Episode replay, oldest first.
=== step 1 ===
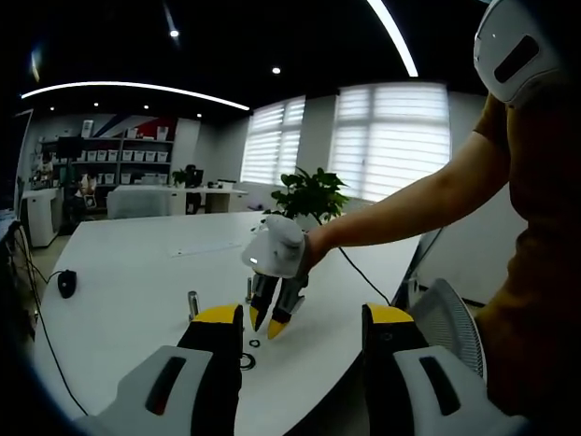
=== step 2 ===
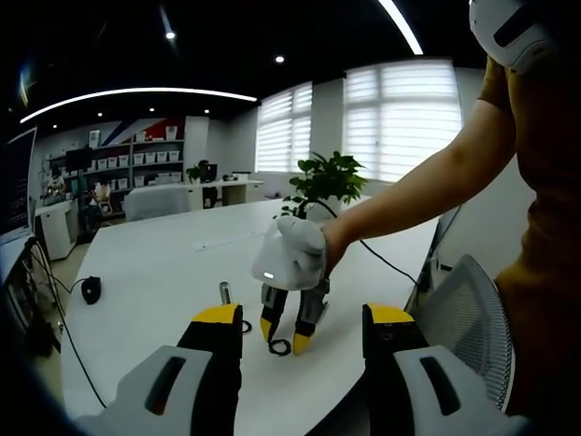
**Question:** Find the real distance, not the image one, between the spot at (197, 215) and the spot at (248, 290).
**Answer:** Approx. 83 centimetres

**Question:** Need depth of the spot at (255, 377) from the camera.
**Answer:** Approx. 20 centimetres

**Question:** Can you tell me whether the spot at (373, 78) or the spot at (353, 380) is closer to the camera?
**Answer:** The spot at (353, 380)

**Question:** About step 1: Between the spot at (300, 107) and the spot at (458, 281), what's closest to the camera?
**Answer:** The spot at (458, 281)

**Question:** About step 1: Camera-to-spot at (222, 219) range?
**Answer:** Approx. 122 centimetres

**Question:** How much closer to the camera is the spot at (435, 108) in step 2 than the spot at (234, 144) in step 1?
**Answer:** 283 centimetres

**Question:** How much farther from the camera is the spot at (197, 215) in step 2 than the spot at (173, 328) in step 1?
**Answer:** 81 centimetres

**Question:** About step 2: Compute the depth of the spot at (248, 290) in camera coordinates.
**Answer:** Approx. 41 centimetres

